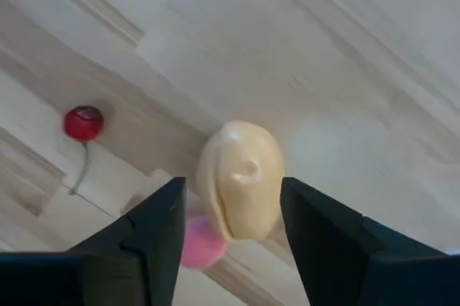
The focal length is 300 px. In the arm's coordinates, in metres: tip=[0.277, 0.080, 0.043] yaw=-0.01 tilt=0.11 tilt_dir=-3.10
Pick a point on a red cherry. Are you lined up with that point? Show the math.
Red cherry: at (83, 124)
Where the gripper would land: (242, 163)
Gap right in the picture ≈ -0.083 m
Gap up in the picture ≈ 0.010 m
Picture right, in the arm's axes = (cos(yaw), sin(yaw)) = (cos(-0.01), sin(-0.01)) = (1.000, -0.010)
Picture up, in the arm's axes = (-sin(yaw), cos(yaw)) = (0.010, 1.000)
Move = gap right × picture right + gap up × picture up = -0.083 × (1.000, -0.010) + 0.010 × (0.010, 1.000) = (-0.083, 0.011) m
Target = tip + move = (0.277, 0.080) + (-0.083, 0.011) = (0.194, 0.091) m
Distance to move = √((-0.083)² + 0.011²) = 0.084 m
Lined up (within 0.02 m)? 0.084 ≥ 0.02, so no
